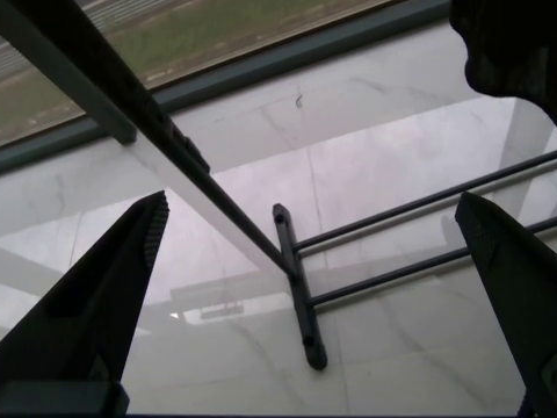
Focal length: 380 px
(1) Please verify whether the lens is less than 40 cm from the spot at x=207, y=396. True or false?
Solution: False.
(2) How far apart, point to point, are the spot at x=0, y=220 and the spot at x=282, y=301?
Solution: Roughly 1.124 m.
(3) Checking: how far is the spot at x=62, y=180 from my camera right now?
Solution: Roughly 1.346 m.
